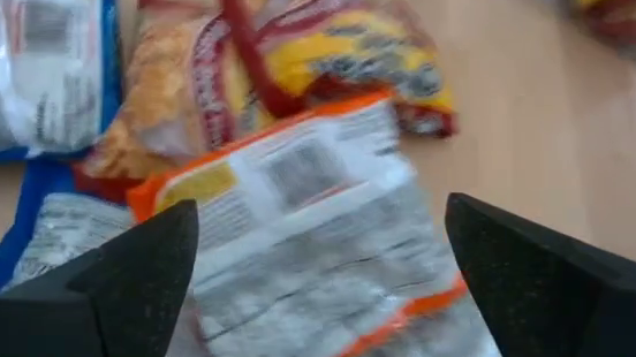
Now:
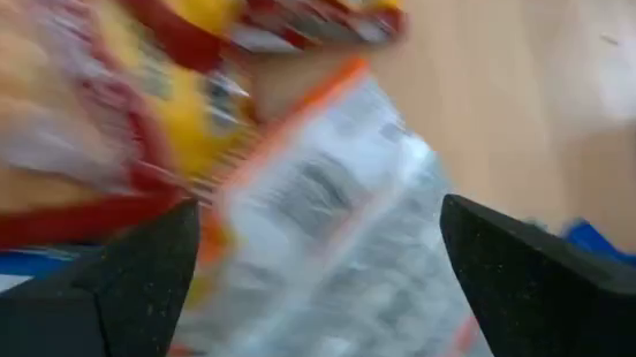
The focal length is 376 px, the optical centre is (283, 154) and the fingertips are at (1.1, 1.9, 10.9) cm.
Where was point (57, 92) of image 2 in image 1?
[186, 110]
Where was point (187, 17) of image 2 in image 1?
[281, 84]
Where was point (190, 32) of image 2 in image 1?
[277, 93]
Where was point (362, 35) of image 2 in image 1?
[415, 125]
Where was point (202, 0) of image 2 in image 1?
[294, 75]
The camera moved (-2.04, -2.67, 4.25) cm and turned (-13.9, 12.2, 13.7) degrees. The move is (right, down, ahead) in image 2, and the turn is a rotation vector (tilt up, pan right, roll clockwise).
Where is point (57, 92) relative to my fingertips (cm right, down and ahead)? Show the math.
In image 1: (186, 110)
Lens distortion: small
With the camera's turn undone = (186, 110) rotated by (13.9, -12.2, -13.7) degrees = (65, 44)
Shift in y = 44 - 92 = -48 px
Pixels from centre = 44 - 154 = -110 px
Depth = (focal length * move down - pixels from centre * move ahead) / shift = (376 * (-2.67) - (-110) * 4.25) / (-48) = (-1003.92 - (-467.5)) / (-48) = -536.42 / (-48) = 11.2 cm
Right of the camera = (x - centre x) * depth / focal length = (57 - 283) * 11.2 / 376 = -6.7 cm
Down from the camera = (y - centre y) * depth / focal length = (92 - 154) * 11.2 / 376 = -1.8 cm
Offset = (right, down, depth) - fingertips = (-6.7, -1.8, 11.2) - (1.1, 1.9, 10.9) = (-7.8, -3.7, 0.3) cm
Between the fingers? no
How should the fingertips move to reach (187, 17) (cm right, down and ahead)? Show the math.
In image 1: (281, 84)
Lens distortion: small
With the camera's turn undone = (281, 84) rotated by (13.9, -12.2, -13.7) degrees = (166, -7)
Shift in y = -7 - 17 = -24 px
Pixels from centre = -7 - 154 = -161 px
Depth = (focal length * move down - pixels from centre * move ahead) / shift = (376 * (-2.67) - (-161) * 4.25) / (-24) = (-1003.92 - (-684.25)) / (-24) = -319.67 / (-24) = 13.3 cm
Right of the camera = (x - centre x) * depth / focal length = (187 - 283) * 13.3 / 376 = -3.4 cm
Down from the camera = (y - centre y) * depth / focal length = (17 - 154) * 13.3 / 376 = -4.8 cm
Offset = (right, down, depth) - fingertips = (-3.4, -4.8, 13.3) - (1.1, 1.9, 10.9) = (-4.5, -6.7, 2.4) cm
Between the fingers? no
